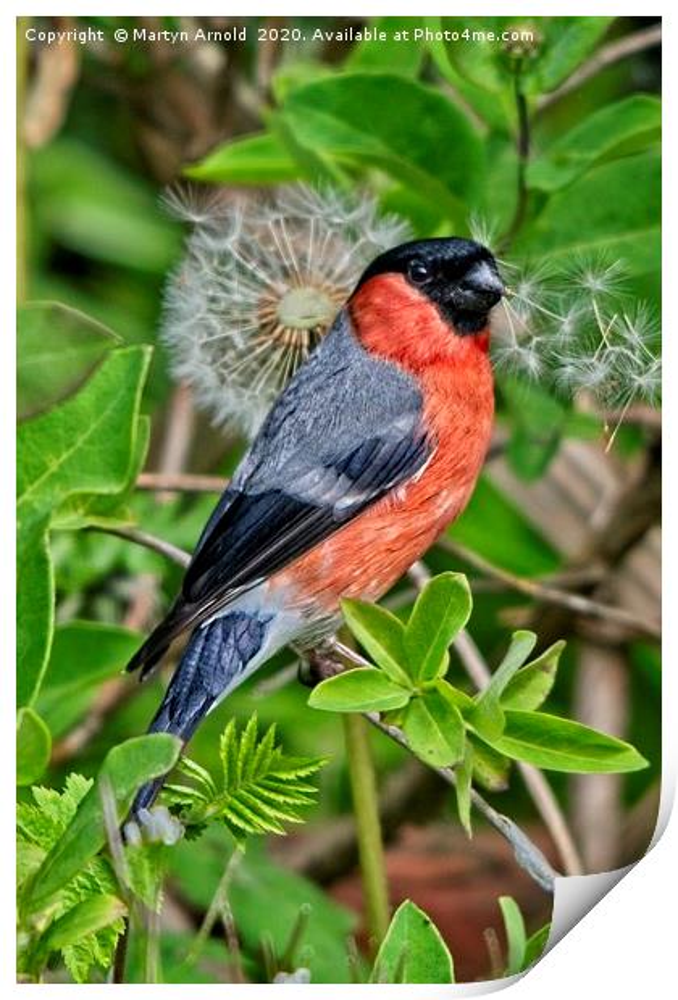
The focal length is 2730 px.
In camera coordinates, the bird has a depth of 0.58 m.
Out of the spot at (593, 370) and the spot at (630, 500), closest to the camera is the spot at (593, 370).
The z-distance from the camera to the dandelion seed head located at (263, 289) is 0.62 m.
